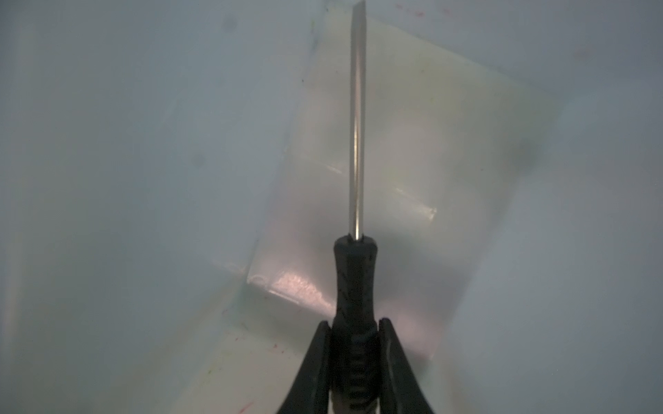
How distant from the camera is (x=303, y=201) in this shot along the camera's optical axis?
109 millimetres

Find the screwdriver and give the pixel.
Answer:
(353, 279)

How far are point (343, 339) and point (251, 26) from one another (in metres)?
0.120

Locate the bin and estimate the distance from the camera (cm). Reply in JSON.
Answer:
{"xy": [143, 143], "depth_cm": 10.9}

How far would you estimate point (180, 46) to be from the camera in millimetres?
99

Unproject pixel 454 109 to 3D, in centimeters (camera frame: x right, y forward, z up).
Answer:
(4.5, 9.7, 3.6)

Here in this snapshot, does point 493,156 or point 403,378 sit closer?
point 403,378

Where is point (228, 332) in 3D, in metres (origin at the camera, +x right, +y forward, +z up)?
(-0.064, 0.127, -0.068)

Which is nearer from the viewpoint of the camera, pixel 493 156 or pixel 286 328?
pixel 493 156

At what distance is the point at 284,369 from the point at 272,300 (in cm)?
4.1

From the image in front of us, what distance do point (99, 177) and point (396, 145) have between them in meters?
0.144

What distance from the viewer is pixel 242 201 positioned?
0.111m

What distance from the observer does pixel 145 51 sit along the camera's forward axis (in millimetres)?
101

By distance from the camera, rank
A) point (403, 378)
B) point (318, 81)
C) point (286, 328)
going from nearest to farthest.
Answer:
1. point (403, 378)
2. point (318, 81)
3. point (286, 328)

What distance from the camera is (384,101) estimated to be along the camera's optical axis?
0.322 feet

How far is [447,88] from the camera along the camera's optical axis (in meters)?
0.095

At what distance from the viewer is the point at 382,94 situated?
98 millimetres

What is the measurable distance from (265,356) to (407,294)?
0.281ft

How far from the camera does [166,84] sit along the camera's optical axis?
103mm
